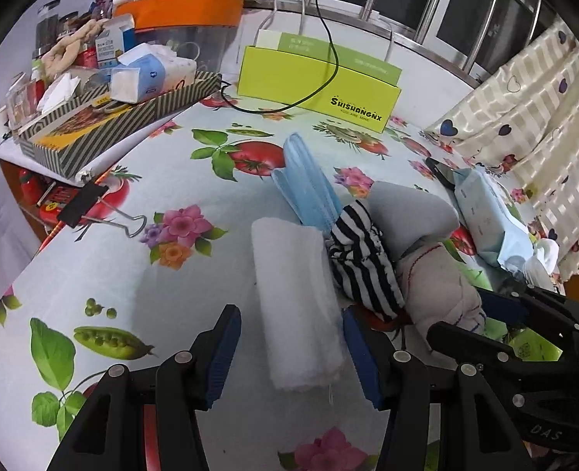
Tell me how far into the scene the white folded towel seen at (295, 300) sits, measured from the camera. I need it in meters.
0.124
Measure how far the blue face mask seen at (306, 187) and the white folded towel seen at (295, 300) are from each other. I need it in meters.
0.081
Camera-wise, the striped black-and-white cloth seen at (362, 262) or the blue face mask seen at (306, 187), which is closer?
striped black-and-white cloth
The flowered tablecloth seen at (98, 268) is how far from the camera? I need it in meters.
0.119
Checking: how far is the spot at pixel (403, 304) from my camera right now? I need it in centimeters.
12.9
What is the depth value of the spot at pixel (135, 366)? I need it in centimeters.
9.1
